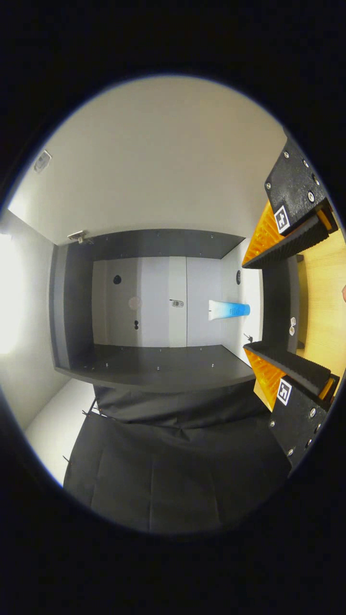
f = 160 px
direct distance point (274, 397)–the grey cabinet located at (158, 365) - 36.4 centimetres
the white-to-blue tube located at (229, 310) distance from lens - 35.8 centimetres
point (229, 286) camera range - 50.6 centimetres
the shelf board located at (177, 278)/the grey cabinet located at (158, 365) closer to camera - The grey cabinet
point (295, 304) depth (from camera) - 34.4 centimetres
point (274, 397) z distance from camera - 7.7 centimetres
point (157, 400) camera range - 87.1 centimetres
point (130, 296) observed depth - 56.7 centimetres
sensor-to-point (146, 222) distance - 30.1 centimetres
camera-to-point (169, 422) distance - 81.3 centimetres
